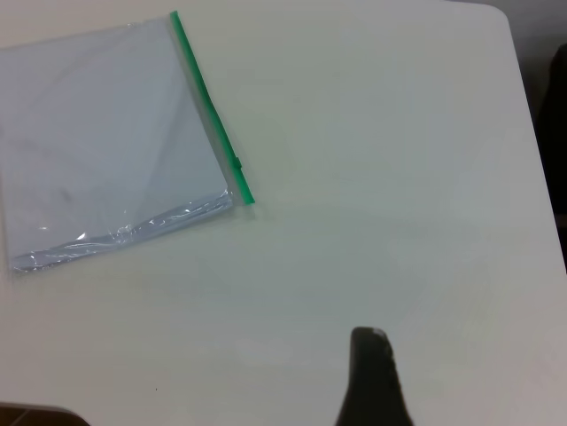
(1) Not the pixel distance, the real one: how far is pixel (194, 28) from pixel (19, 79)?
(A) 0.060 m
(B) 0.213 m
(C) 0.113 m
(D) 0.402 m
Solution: B
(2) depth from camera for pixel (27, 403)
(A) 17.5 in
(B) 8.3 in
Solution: A
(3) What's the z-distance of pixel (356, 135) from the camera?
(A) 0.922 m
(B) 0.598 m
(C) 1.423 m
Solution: B
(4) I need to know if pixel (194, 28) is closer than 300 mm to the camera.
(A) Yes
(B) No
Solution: B
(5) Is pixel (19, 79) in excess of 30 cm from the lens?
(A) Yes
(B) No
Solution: A
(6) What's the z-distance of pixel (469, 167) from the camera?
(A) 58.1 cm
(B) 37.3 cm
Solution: A
